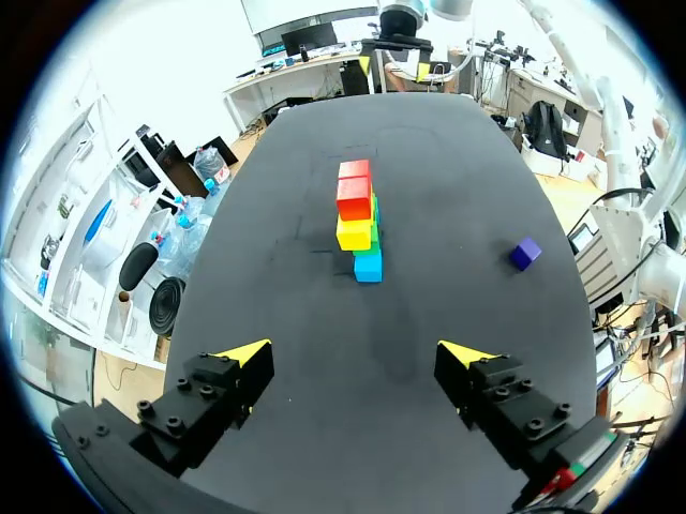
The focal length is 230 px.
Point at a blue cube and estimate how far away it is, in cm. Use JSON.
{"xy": [368, 265], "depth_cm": 26.2}
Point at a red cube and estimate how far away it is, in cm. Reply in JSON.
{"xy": [354, 197], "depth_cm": 19.9}
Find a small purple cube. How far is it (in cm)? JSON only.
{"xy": [527, 251], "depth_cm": 23.2}
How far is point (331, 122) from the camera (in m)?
0.531
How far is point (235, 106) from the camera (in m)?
2.059
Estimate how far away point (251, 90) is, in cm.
225.6
